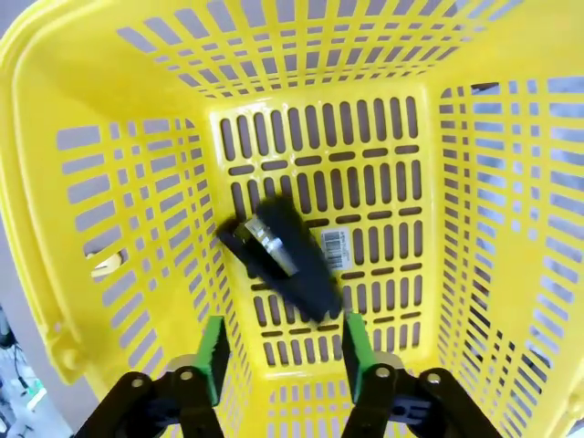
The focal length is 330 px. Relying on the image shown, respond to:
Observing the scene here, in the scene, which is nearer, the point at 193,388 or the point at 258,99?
the point at 193,388

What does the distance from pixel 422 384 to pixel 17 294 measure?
39.7cm

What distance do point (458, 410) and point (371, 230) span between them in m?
0.191

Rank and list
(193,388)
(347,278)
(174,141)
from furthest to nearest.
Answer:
(347,278), (174,141), (193,388)

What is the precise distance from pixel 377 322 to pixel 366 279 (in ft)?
0.149

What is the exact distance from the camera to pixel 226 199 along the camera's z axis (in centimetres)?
26.2

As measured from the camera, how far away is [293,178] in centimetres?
25.7

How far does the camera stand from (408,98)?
0.758 ft

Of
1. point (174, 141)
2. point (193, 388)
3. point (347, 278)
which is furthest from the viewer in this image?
point (347, 278)

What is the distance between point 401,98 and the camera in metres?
0.231

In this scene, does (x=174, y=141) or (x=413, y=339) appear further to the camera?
(x=413, y=339)

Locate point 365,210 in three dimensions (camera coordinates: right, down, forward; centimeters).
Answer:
(6.5, -1.5, 26.1)

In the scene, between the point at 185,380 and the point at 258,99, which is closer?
the point at 185,380

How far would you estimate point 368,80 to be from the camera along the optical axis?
0.750ft

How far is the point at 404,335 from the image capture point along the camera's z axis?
28.9 centimetres

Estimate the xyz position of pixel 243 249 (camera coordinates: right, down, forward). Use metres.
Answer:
(-0.030, 0.015, 0.245)

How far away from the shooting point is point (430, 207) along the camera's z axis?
10.11 inches

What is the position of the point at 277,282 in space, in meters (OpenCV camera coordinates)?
(-0.005, 0.040, 0.250)

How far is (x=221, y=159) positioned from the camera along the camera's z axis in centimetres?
23.9

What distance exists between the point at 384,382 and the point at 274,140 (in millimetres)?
194

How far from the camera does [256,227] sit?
24.1 cm

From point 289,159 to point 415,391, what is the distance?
0.194 m

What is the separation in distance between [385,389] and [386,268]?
188mm
